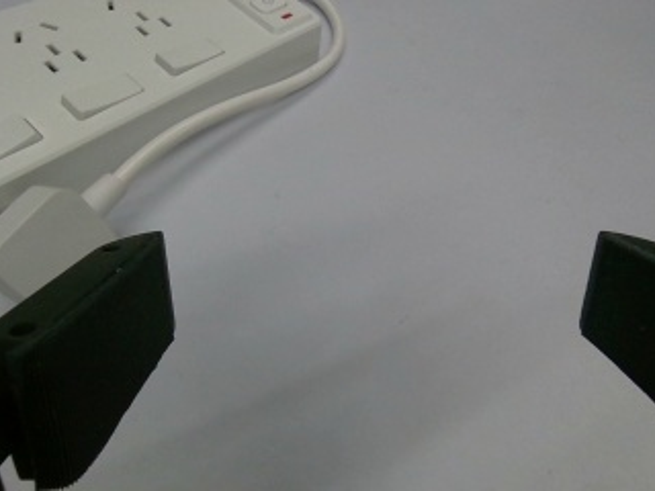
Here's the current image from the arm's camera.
Query: Please tell me the depth of the surface at (154, 344) as seen from the camera. Measure in meters.
Result: 0.086 metres.
Query: quick q: the white plug at (31, 240) under 0.35 metres from the cam? (Y/N)
Result: Y.
Query: How far off is the power strip at (68, 82) from whoever took this picture? Measure in meters.
Result: 0.186 metres.
Query: For this image, determine the depth of the surface at (7, 211). Measure in meters.
Result: 0.147 metres.
Query: whether the surface at (643, 236) is farther from the viewer than the surface at (424, 385)
(Y/N)
Result: Y.
Query: Identify the one closer to the camera: the surface at (37, 189) or the surface at (33, 21).
Result: The surface at (37, 189).
Query: Find the distance between the surface at (498, 176) and the camera. Measure in meters.
Result: 0.233 metres.
